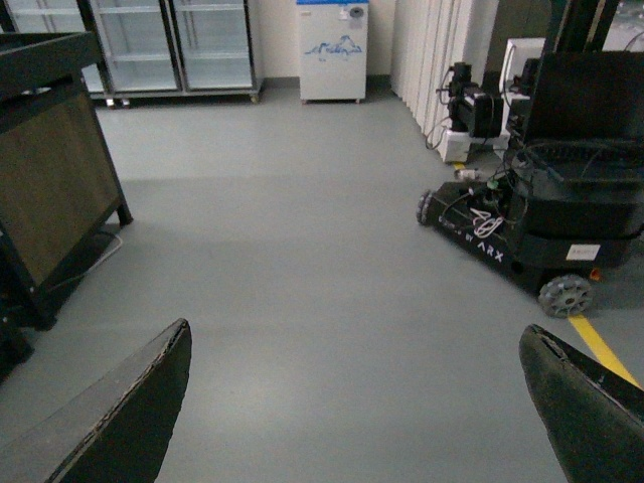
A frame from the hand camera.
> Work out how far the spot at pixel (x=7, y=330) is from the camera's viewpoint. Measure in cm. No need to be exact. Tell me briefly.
Depth: 100 cm.
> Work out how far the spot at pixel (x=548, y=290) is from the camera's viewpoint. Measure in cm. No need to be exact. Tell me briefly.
Depth: 109 cm.
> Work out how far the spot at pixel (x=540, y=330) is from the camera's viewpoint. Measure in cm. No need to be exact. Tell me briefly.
Depth: 9 cm.
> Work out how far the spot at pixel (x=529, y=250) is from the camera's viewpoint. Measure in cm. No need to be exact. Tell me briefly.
Depth: 103 cm.
